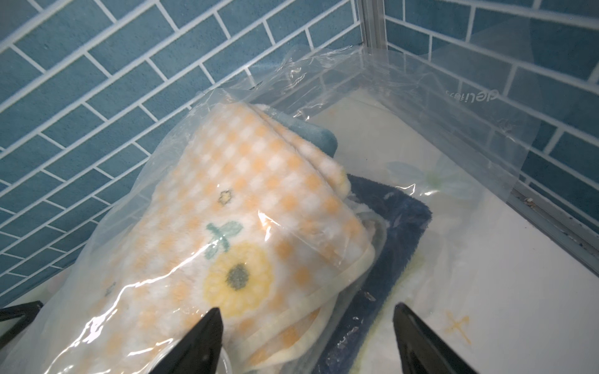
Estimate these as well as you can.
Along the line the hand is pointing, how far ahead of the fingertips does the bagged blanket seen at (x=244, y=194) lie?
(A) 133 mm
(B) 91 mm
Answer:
B
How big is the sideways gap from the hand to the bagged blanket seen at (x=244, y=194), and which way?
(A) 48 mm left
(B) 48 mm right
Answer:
A
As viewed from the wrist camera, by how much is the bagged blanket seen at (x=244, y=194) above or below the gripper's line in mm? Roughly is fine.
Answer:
9 mm up
